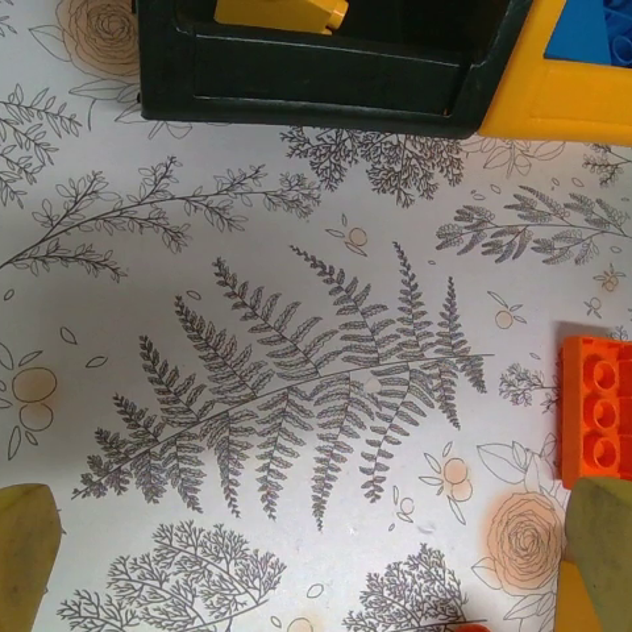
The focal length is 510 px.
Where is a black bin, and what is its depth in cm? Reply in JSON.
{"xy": [410, 66], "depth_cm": 16.8}
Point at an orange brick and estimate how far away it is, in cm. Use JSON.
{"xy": [601, 385], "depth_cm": 22.0}
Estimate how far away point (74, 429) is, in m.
0.163
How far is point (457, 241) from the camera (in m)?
0.216
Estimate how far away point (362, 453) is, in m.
0.191
